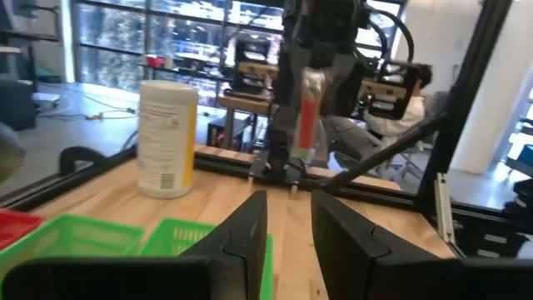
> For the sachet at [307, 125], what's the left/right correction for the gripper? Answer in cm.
2.2 to the right
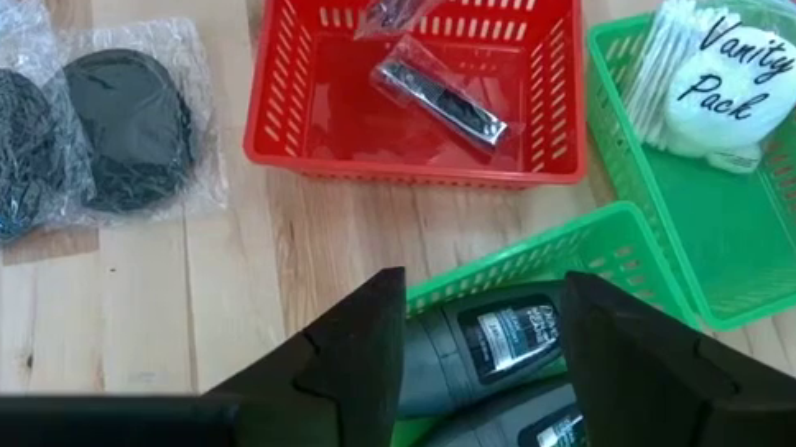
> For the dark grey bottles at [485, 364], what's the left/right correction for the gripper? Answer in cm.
1.1 to the right
